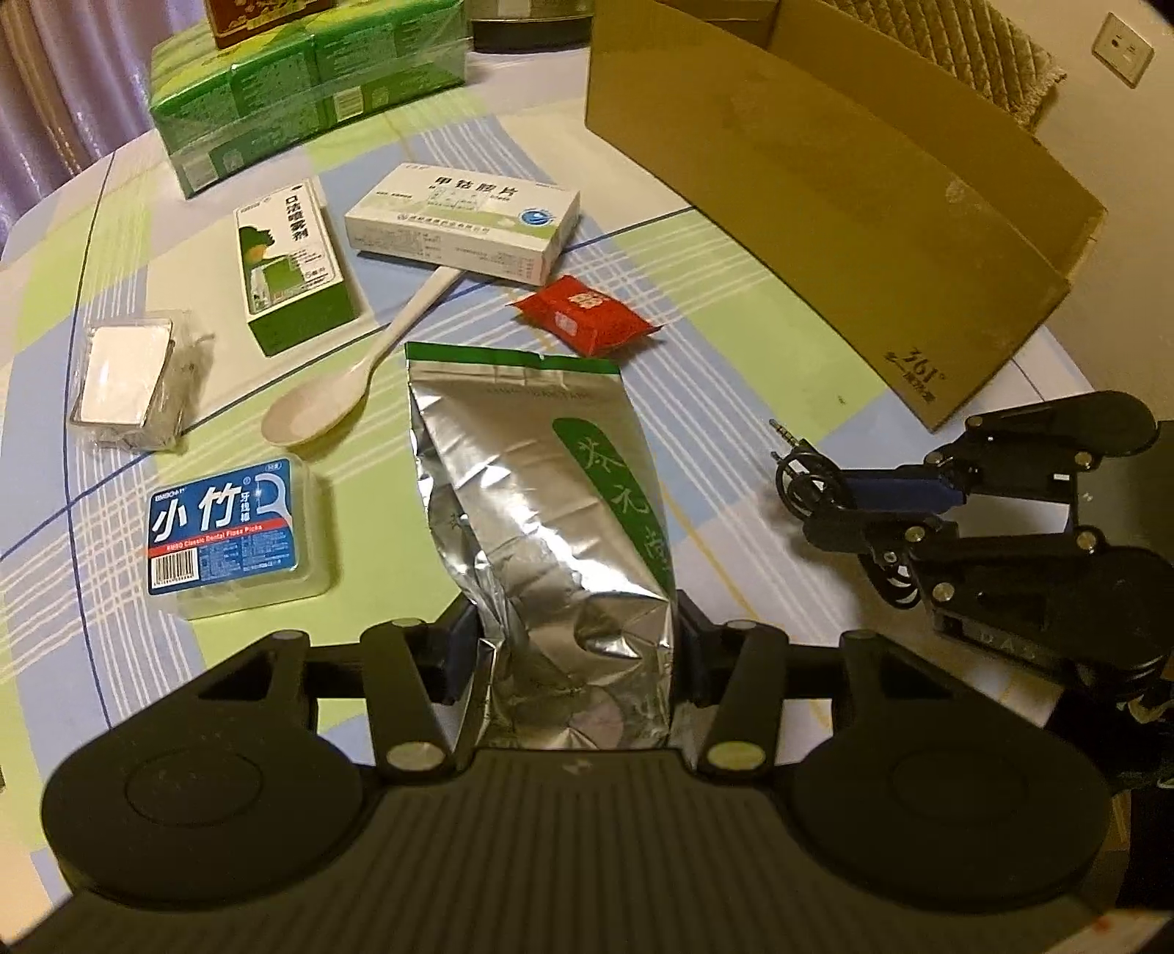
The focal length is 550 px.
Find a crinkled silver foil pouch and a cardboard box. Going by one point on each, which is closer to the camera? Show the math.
Crinkled silver foil pouch: at (540, 492), depth ~ 13.1 cm
Cardboard box: at (499, 227), depth ~ 26.7 cm
Compare the depths: 13.1 < 26.7
Closer: crinkled silver foil pouch
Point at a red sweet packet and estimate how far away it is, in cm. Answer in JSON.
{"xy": [588, 319], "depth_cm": 25.1}
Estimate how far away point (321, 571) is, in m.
0.201
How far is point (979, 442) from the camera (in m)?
0.169
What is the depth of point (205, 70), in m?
0.254
